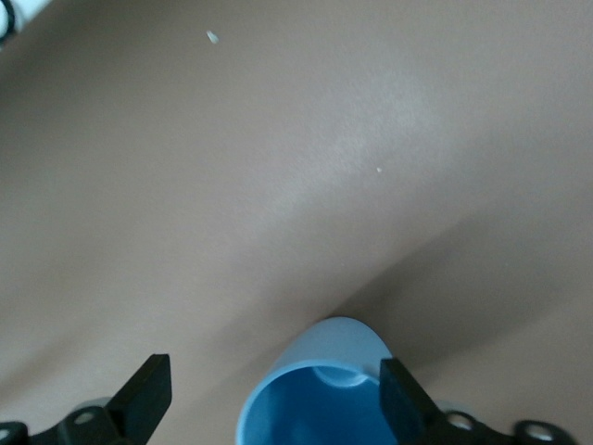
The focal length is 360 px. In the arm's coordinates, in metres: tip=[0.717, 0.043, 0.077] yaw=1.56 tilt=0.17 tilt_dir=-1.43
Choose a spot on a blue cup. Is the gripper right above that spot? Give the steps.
Blue cup: at (320, 359)
Where the gripper would land: (305, 301)
Gap right in the picture ≈ 0.020 m
Gap up in the picture ≈ 0.002 m
Picture right, in the arm's axes = (cos(yaw), sin(yaw)) = (cos(1.56), sin(1.56)) = (0.011, 1.000)
Picture up, in the arm's axes = (-sin(yaw), cos(yaw)) = (-1.000, 0.011)
Move = gap right × picture right + gap up × picture up = 0.020 × (0.011, 1.000) + 0.002 × (-1.000, 0.011) = (-0.002, 0.020) m
Target = tip + move = (0.717, 0.043) + (-0.002, 0.020) = (0.715, 0.063) m
Length of the move = √((-0.002)² + 0.020²) = 0.02010 m
Lined up (within 0.02 m)? 0.02010 ≥ 0.02, so no
